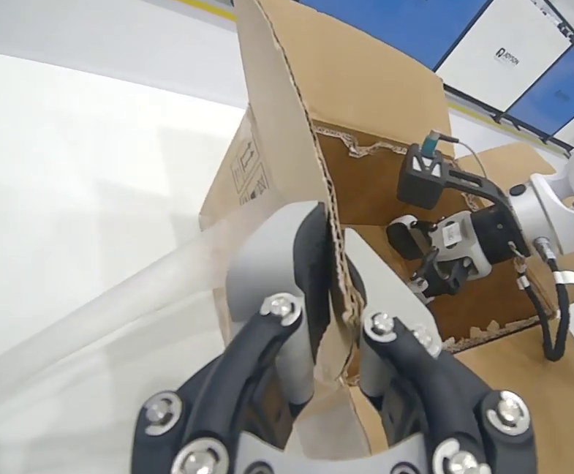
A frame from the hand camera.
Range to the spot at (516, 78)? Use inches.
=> 121.4 inches
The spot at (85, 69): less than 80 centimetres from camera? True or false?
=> false
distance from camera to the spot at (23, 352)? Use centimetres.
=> 27.5 centimetres
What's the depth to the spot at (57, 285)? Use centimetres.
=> 31.2 centimetres
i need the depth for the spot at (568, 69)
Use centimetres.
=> 308.8 centimetres
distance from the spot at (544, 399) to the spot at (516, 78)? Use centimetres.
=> 387.2 centimetres
